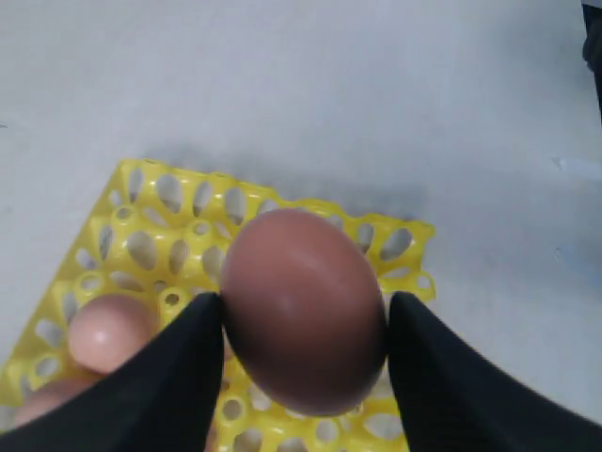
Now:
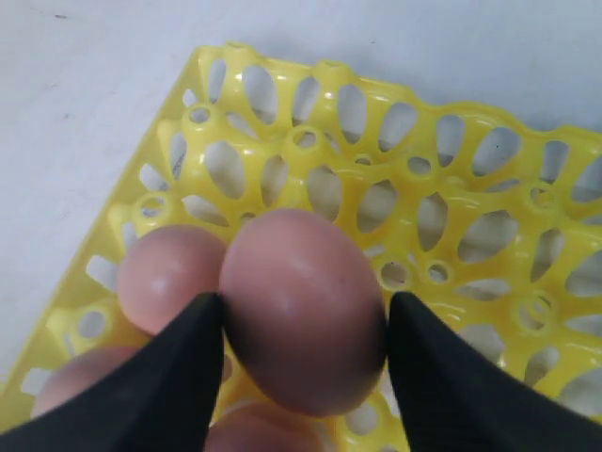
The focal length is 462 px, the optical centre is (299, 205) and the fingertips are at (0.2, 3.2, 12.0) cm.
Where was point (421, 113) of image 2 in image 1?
[281, 206]
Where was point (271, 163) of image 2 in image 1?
[176, 245]
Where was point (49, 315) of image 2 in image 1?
[9, 364]
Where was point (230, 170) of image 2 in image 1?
[145, 250]
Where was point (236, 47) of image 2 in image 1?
[151, 163]
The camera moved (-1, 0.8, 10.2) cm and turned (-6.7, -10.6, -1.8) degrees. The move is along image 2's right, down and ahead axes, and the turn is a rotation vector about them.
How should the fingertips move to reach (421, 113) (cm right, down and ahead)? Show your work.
Same point in image 1: (281, 206)
Lens distortion: small
Corrected for the turn = (281, 206) rotated by (6.7, 10.6, 1.8) degrees = (368, 152)
Parallax in x = 368 - 421 = -53 px
Pixels from centre = 368 - 299 = 69 px
Depth = (focal length × move right - pixels from centre × move ahead) / parallax = (462 × (-1) - 69 × 10.2) / (-53) = (-462 - 703.8) / (-53) = -1165.8 / (-53) = 22.0 cm
Right of the camera = (x - centre x) × depth / focal length = (421 - 299) × 22.0 / 462 = 5.8 cm
Down from the camera = (y - centre y) × depth / focal length = (113 - 205) × 22.0 / 462 = -4.4 cm
Offset = (right, down, depth) - fingertips = (5.8, -4.4, 22.0) - (0.2, 3.2, 12.0) = (5.6, -7.6, 10.0) cm
Would the fingertips close on that exact spot? no
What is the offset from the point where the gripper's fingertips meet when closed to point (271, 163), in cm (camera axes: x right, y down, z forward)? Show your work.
Same point in image 1: (176, 245)
Lens distortion: small
Corrected for the turn = (176, 245) rotated by (6.7, 10.6, 1.8) degrees = (264, 188)
Parallax in y = 188 - 163 = 25 px
Pixels from centre = 188 - 205 = -17 px
Depth = (focal length × move down - pixels from centre × move ahead) / parallax = (462 × 0.8 - (-17) × 10.2) / 25 = (369.6 - (-173.4)) / 25 = 543 / 25 = 21.7 cm
Right of the camera = (x - centre x) × depth / focal length = (271 - 299) × 21.7 / 462 = -1.3 cm
Down from the camera = (y - centre y) × depth / focal length = (163 - 205) × 21.7 / 462 = -2.0 cm
Offset = (right, down, depth) - fingertips = (-1.3, -2.0, 21.7) - (0.2, 3.2, 12.0) = (-1.5, -5.2, 9.7) cm
Would the fingertips close on that exact spot? no
